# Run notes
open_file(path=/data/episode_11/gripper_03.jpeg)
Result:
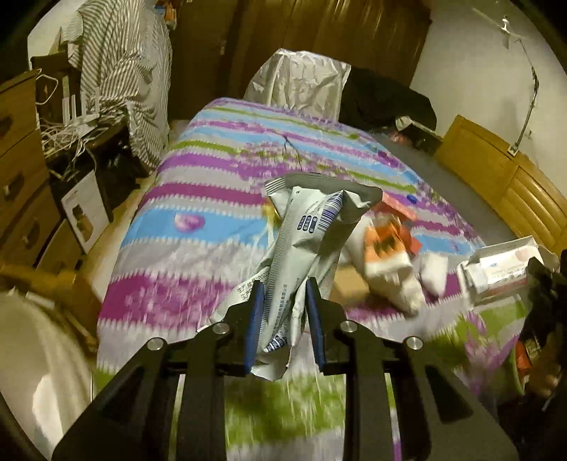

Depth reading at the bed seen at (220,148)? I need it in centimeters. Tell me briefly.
Around 46.4cm.
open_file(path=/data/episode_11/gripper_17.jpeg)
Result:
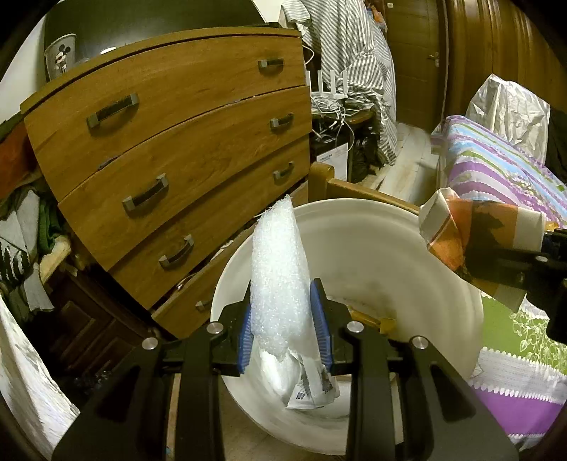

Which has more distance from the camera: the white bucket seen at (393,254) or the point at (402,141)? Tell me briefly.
The point at (402,141), it's more distant.
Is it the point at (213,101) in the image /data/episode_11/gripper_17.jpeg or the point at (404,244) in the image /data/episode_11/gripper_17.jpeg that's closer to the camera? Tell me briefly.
Pretty sure it's the point at (404,244) in the image /data/episode_11/gripper_17.jpeg.
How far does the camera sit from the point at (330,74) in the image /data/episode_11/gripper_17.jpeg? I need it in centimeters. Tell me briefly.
It's roughly 94.6cm from the lens.
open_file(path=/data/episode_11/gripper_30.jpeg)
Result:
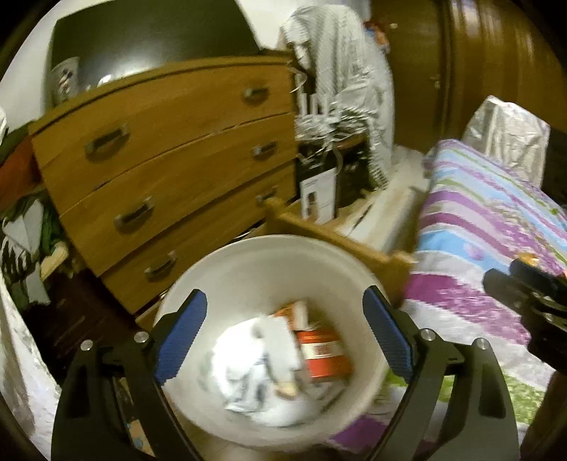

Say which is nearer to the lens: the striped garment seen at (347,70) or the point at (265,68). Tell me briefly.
The point at (265,68) is nearer the lens.
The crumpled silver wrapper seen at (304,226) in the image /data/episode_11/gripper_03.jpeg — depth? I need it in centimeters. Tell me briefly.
Close to 11.5cm.
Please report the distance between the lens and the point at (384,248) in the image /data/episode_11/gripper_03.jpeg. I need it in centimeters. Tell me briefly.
Around 23.6cm.
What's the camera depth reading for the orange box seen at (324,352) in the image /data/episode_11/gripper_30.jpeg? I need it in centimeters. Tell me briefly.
Somewhere near 27.6cm.
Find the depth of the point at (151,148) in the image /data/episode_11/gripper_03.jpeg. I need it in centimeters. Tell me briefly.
Its depth is about 106.5cm.
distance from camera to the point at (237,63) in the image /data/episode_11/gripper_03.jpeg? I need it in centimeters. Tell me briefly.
It's 144.9cm away.
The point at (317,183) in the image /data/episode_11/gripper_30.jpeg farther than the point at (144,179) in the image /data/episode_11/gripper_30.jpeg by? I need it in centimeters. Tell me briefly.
Close to 54.8cm.
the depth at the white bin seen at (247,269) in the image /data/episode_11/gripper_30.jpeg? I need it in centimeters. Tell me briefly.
About 30.0cm.
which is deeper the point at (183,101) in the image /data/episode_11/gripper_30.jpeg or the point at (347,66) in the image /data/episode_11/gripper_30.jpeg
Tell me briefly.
I'd go with the point at (347,66) in the image /data/episode_11/gripper_30.jpeg.
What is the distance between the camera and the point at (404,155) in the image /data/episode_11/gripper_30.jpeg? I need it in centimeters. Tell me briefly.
It's roughly 199.2cm from the lens.
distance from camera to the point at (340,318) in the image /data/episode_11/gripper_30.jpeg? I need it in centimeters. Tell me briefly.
It's 28.2cm away.
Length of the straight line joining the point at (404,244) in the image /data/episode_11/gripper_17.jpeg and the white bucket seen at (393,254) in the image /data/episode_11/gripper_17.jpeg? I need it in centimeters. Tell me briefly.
I'd say 2.3cm.
